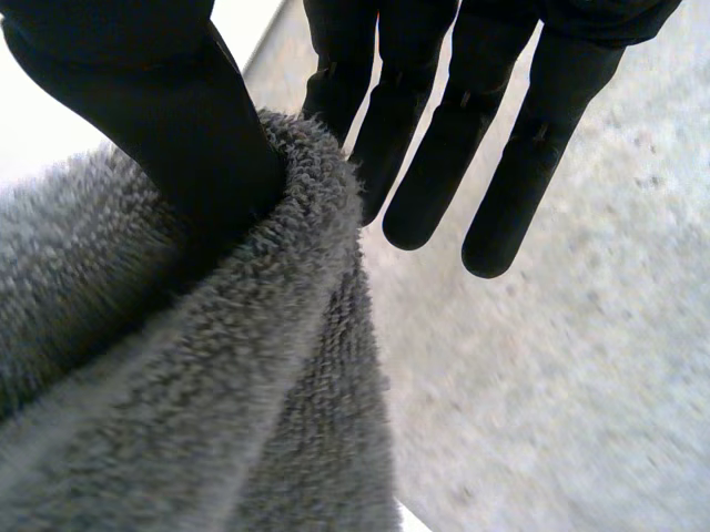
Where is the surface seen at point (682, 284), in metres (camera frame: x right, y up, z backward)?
(0.416, -0.028, -0.542)

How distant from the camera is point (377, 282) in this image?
72.0cm

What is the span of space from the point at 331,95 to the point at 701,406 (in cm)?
61.7

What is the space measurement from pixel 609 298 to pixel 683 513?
261 mm

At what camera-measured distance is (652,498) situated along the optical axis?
20.71 inches

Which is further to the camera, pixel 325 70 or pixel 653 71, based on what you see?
pixel 653 71

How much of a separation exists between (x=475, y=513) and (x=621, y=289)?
36.7 centimetres

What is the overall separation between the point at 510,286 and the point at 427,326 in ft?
0.449

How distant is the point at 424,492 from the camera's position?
640mm

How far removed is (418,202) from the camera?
13.4 centimetres

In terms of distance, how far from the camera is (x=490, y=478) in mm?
606

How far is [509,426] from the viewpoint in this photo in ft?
1.985

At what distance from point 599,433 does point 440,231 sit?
0.350m

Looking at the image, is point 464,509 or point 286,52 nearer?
point 464,509

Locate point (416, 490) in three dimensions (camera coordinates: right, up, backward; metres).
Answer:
(0.097, -0.339, -0.645)

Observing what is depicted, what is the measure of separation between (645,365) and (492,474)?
249 millimetres

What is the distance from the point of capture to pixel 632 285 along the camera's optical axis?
1.856 ft

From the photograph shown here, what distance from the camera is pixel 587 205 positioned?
60.1 centimetres

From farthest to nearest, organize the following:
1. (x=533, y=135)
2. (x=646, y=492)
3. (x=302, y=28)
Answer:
(x=302, y=28)
(x=646, y=492)
(x=533, y=135)

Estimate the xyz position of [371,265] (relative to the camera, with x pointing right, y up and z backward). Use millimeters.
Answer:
(33, -5, -730)

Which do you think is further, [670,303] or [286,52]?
[286,52]

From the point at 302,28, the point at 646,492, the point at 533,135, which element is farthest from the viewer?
the point at 302,28

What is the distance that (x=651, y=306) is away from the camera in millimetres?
554
